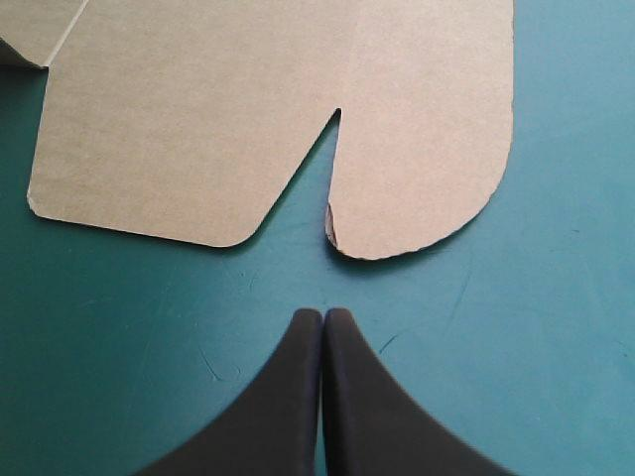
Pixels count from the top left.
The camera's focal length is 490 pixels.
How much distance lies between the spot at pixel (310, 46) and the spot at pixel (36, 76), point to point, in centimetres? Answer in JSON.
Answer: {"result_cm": 16.1}
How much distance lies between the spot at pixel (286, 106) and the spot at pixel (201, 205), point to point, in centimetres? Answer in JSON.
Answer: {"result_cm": 7.5}
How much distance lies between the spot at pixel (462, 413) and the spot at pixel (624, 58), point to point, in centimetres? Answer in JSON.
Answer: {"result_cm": 22.4}
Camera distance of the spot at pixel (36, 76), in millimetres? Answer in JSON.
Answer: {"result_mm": 288}
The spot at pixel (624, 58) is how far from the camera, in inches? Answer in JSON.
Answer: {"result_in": 11.3}
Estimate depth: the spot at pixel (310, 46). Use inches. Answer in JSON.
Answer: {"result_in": 11.7}
